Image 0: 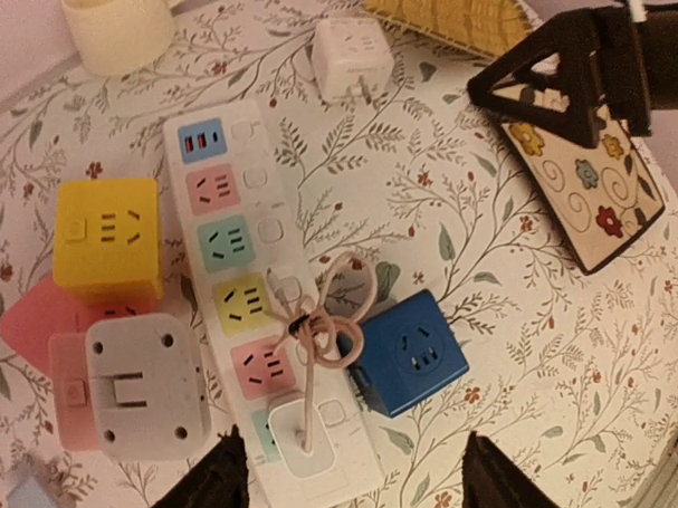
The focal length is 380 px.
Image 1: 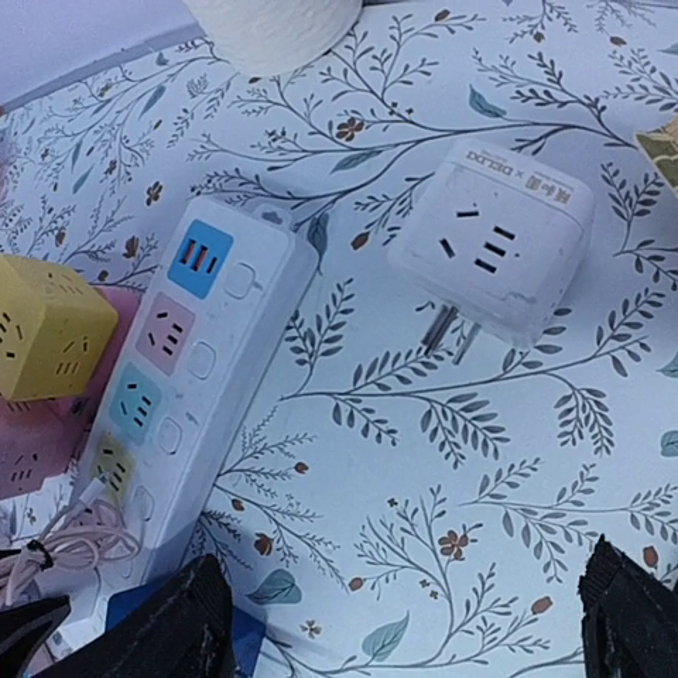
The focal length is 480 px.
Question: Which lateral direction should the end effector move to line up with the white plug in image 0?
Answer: left

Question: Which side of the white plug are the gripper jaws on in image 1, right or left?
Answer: left

